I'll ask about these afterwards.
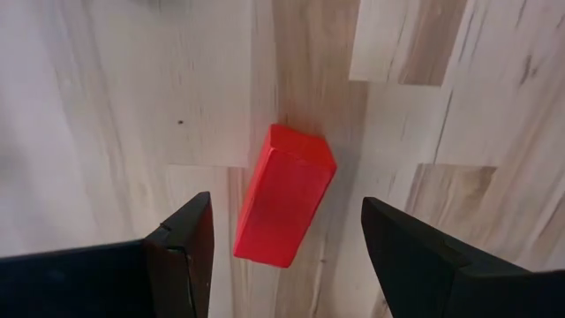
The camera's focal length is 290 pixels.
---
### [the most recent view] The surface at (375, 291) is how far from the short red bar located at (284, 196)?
12.7 centimetres

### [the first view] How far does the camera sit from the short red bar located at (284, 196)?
11.8 centimetres

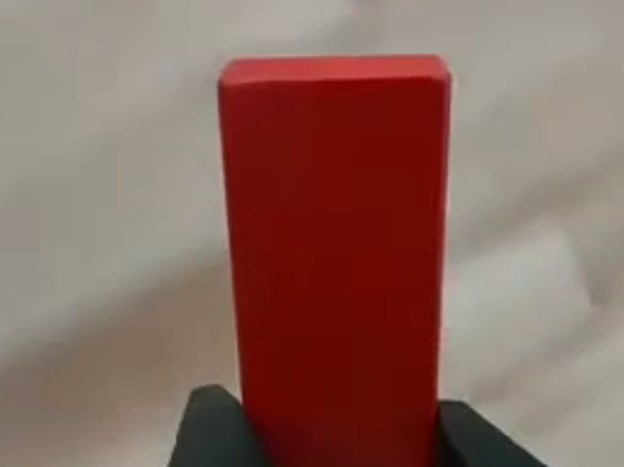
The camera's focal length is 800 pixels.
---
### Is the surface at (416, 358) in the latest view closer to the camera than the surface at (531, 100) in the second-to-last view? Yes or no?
yes

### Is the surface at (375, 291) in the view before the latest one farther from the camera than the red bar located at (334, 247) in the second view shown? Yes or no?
yes

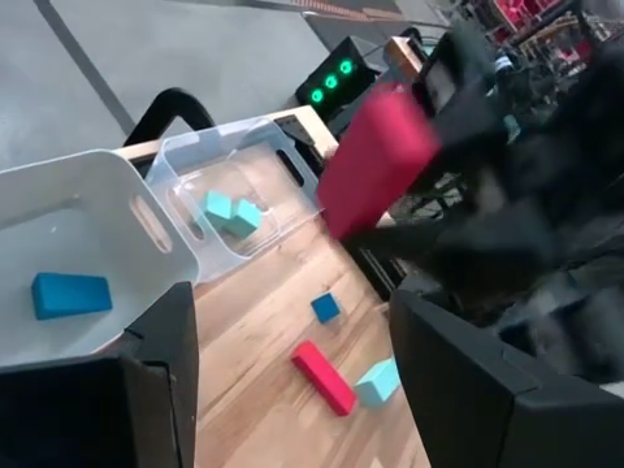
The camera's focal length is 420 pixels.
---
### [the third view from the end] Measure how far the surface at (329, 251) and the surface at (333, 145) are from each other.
7.3 centimetres

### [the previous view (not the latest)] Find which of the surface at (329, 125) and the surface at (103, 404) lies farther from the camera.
the surface at (103, 404)

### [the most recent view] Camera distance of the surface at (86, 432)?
4.0 centimetres

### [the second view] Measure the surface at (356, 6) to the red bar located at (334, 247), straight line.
16.1 centimetres

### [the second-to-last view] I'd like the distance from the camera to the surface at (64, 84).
21.9 centimetres

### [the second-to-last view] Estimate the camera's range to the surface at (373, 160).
8.7 centimetres

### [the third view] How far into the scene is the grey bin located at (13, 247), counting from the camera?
32.4 centimetres

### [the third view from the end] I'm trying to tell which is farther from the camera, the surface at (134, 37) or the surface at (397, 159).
the surface at (397, 159)

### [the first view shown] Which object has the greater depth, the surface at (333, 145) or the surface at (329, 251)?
the surface at (329, 251)

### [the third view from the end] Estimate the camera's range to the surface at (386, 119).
13.9 centimetres

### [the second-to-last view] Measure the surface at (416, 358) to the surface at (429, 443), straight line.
1.3 centimetres

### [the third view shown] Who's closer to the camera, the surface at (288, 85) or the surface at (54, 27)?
the surface at (54, 27)

